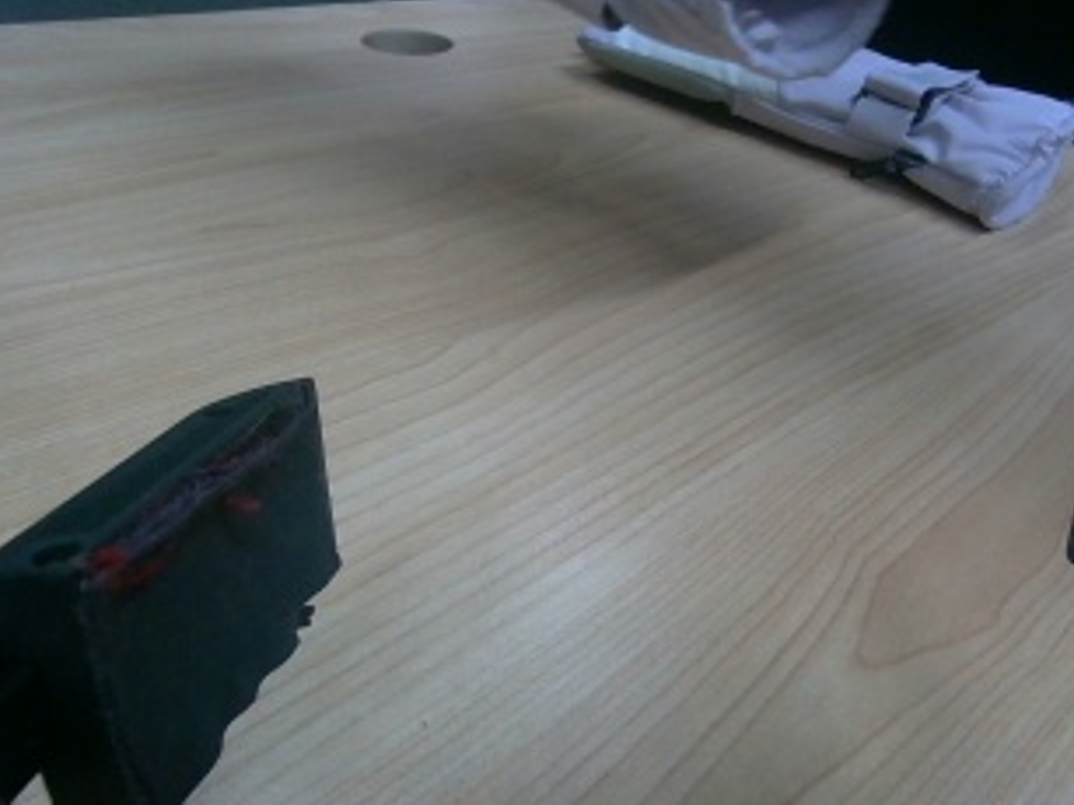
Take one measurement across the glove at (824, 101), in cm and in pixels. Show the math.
Real span: about 23.6 cm
Edges: (584, 29), (1053, 171)
Span in pixels = sqrt((1053 - 584)^2 + (171 - 29)^2) = 490 px
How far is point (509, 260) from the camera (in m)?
0.250
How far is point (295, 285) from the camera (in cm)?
22.4
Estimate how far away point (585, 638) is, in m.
0.144
